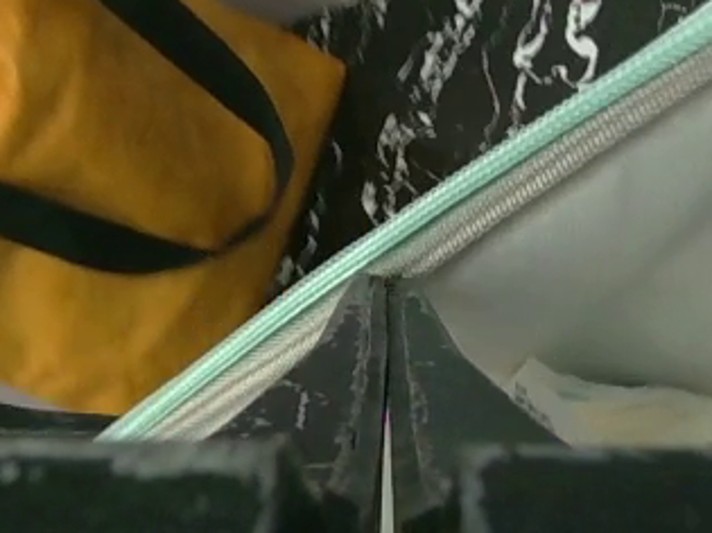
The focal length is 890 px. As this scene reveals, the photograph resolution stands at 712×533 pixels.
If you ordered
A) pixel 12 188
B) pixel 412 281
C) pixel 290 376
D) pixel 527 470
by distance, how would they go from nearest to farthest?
pixel 527 470 → pixel 290 376 → pixel 412 281 → pixel 12 188

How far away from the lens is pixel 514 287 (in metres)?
0.157

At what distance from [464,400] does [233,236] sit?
1.651 feet

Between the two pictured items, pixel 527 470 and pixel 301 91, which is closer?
pixel 527 470

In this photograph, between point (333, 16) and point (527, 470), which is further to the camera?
point (333, 16)

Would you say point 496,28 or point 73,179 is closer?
point 73,179

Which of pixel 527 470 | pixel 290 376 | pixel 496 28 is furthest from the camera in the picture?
pixel 496 28

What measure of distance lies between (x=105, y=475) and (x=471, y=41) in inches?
24.10

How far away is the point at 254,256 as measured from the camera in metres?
0.632

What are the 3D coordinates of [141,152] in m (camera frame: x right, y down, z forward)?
(-0.127, -0.068, 0.527)

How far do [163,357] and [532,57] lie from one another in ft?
1.049

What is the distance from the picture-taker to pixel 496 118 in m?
0.574

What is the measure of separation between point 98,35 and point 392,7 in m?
0.275

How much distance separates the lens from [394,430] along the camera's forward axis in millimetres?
90

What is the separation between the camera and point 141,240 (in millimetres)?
543

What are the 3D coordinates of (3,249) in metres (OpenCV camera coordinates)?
(-0.205, -0.011, 0.526)

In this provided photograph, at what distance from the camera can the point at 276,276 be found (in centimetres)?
67.3

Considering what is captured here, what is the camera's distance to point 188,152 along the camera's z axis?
55.6 cm

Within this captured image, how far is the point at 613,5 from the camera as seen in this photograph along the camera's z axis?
537 mm

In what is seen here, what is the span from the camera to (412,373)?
0.330 ft

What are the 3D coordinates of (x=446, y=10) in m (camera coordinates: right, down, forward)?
(0.068, -0.192, 0.647)

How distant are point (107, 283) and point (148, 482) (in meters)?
0.555

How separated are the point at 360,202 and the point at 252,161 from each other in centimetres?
8.7
